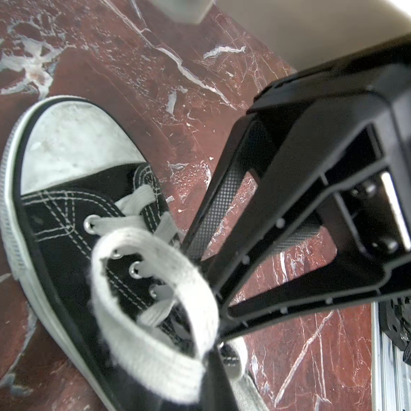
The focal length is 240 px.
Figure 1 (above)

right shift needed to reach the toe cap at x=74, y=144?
No.

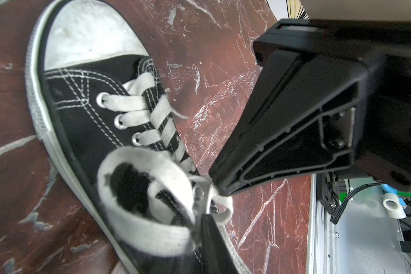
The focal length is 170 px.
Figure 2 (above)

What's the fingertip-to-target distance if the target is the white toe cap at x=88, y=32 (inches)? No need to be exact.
5 in.

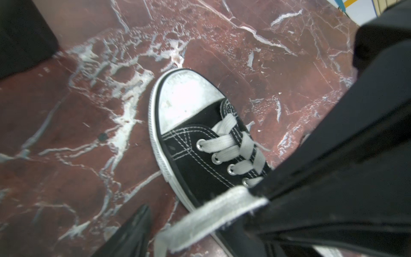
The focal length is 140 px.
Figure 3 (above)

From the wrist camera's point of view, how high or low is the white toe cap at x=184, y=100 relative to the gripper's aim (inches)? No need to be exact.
2 in up.

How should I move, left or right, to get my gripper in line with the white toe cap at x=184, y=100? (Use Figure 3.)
Left.

